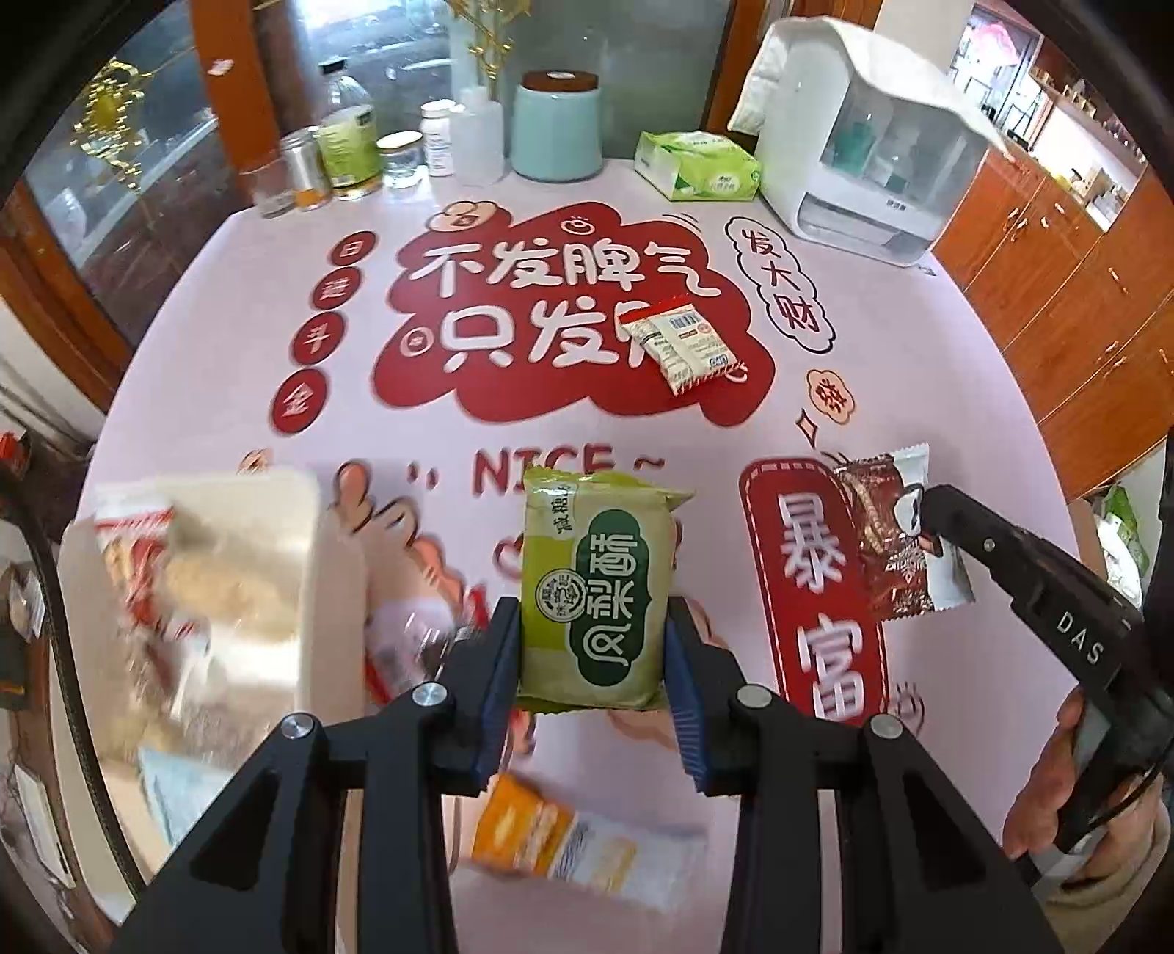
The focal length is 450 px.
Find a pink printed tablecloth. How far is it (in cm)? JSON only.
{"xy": [221, 353], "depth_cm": 31.7}
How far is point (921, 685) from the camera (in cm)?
24.6
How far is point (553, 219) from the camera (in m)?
0.409
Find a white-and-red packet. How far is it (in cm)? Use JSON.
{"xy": [683, 342], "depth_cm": 32.6}
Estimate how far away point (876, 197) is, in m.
0.345
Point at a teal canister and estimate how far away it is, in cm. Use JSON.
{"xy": [558, 125], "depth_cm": 37.2}
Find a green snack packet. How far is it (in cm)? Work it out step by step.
Pixel: (599, 588)
Edge pixels: (521, 587), (669, 596)
Size in pixels = √((669 - 521)² + (596 - 587)²) = 148 px
True size ≈ 3.6 cm
Depth = focal length · true size / size in pixels = 450 · 3.6 / 148 = 10.9 cm
